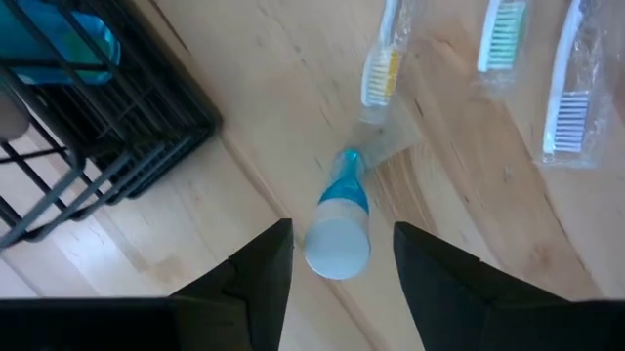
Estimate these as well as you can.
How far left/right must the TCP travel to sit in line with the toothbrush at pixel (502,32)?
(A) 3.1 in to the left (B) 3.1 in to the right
(B) 3.1 in to the right

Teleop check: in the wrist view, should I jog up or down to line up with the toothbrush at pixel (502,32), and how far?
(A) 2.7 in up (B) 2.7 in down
(A) 2.7 in up

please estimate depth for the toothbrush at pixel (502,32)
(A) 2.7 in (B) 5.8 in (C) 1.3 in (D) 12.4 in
(B) 5.8 in

